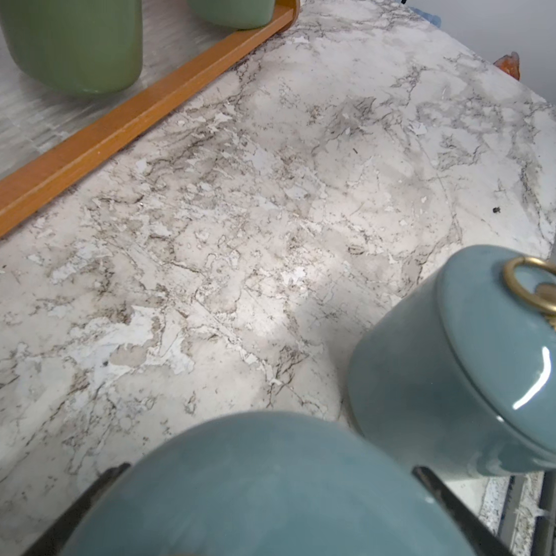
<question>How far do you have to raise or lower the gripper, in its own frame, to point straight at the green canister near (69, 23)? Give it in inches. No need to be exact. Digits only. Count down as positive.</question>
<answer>-5</answer>
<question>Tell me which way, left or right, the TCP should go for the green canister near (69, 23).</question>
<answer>left</answer>
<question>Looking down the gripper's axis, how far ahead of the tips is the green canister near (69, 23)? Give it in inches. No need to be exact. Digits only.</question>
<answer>5</answer>
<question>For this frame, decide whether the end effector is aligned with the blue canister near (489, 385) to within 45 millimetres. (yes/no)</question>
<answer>no</answer>
